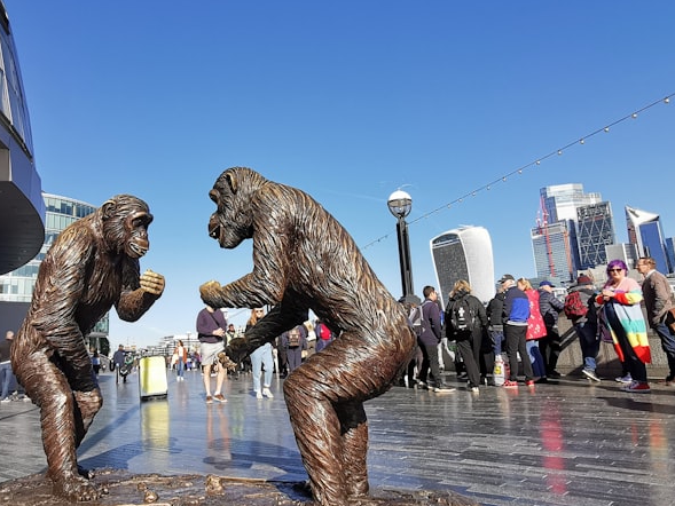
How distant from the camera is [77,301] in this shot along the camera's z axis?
3.37 metres

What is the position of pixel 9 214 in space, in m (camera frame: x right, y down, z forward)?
(-10.18, -1.18, 15.90)

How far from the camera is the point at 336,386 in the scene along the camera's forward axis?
2.60 metres

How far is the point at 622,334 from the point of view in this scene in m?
9.07

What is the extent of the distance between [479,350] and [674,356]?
10.4 ft

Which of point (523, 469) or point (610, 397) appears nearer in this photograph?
point (523, 469)

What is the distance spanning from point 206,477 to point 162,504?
0.60 m

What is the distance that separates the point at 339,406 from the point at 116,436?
16.8ft

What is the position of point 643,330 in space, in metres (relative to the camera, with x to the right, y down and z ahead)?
(4.53, 1.16, 8.96)

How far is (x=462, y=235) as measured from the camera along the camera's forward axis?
40674 mm

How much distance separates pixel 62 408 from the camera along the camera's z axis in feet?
10.5

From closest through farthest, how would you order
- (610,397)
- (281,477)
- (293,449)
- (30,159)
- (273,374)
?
(281,477)
(293,449)
(610,397)
(273,374)
(30,159)

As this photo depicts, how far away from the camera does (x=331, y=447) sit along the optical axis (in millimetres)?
2547

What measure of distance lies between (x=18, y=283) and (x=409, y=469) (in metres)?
63.0

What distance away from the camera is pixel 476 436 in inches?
222

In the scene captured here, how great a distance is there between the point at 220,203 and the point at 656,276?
8.16 metres

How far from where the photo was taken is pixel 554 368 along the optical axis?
11844 mm

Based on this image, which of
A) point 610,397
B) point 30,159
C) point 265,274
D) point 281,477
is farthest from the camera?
point 30,159

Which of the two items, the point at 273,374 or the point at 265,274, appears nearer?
the point at 265,274

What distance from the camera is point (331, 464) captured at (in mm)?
2520

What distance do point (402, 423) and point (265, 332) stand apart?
169 inches

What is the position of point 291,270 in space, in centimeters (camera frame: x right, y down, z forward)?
(-24, 9, 278)

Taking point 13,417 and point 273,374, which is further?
point 273,374
